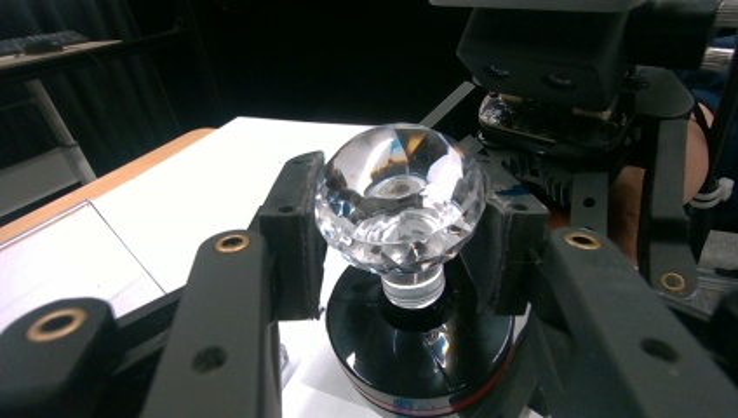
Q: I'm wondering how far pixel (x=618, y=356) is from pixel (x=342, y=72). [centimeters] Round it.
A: 119
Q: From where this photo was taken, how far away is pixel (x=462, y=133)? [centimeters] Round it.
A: 15
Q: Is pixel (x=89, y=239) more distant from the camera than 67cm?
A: No.
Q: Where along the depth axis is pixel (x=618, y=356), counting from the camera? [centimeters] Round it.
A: 5
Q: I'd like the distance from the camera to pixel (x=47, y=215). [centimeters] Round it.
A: 41
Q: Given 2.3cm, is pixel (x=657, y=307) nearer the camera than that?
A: No.
